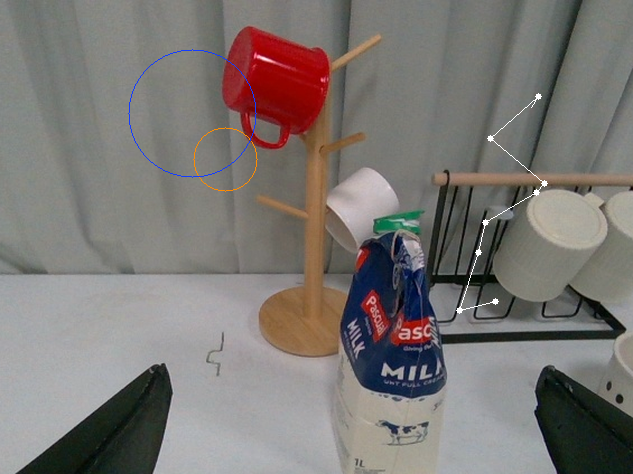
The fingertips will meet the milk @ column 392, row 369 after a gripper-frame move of 4.6 cm to the right, 12.2 cm down and 13.6 cm forward.
